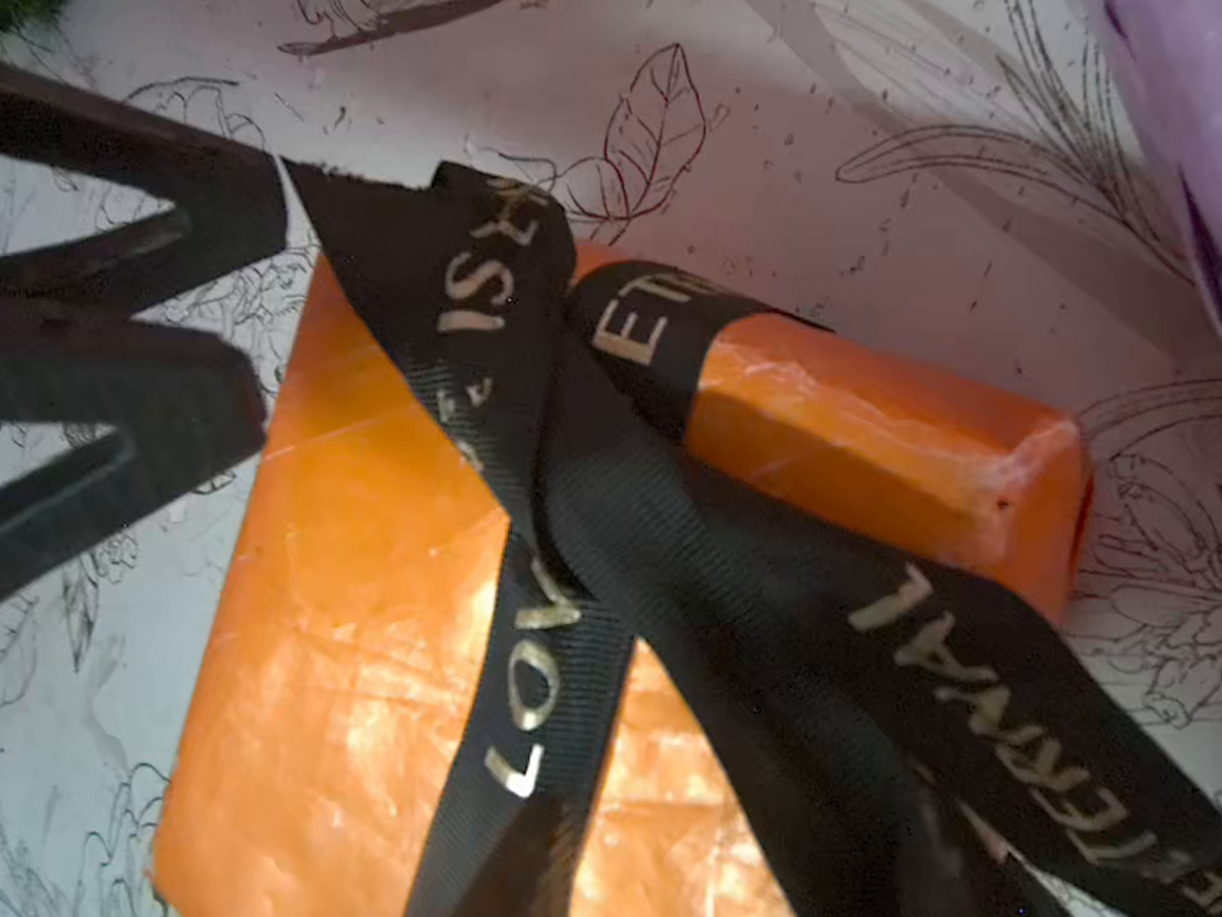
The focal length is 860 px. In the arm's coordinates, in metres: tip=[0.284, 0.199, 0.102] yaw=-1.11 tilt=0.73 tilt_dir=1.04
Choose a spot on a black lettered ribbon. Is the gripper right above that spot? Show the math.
Black lettered ribbon: at (547, 451)
Going straight down, the gripper lands at: (775, 809)
Error right in the image: about -0.029 m
Error up in the image: about 0.041 m
Image right, in the arm's axes = (cos(yaw), sin(yaw)) = (cos(-1.11), sin(-1.11)) = (0.445, -0.896)
Image up, in the arm's axes = (-sin(yaw), cos(yaw)) = (0.896, 0.445)
Move = error right * image right + error up * image up = -0.029 * (0.445, -0.896) + 0.041 * (0.896, 0.445) = (0.024, 0.044) m
New position = tip + move = (0.284, 0.199) + (0.024, 0.044) = (0.308, 0.243) m
Distance to move = sqrt(0.024^2 + 0.044^2) = 0.050 m
Lined up (within 0.02 m)? 0.050 >= 0.02, so no
